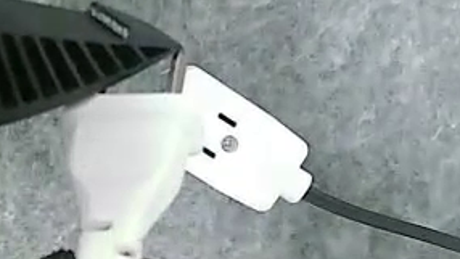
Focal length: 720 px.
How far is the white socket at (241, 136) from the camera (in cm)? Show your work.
Real size ≈ 3.0 cm
Opposite edges: (210, 185), (261, 107)
Size in pixels = √((261 − 210)² + (185 − 107)²) = 93 px
Distance from the camera = focal length × real size / size in pixels = 720 × 3.0 / 93 = 23.2 cm
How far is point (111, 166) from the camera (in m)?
0.12
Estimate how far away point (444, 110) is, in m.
0.26
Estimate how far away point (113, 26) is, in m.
0.13
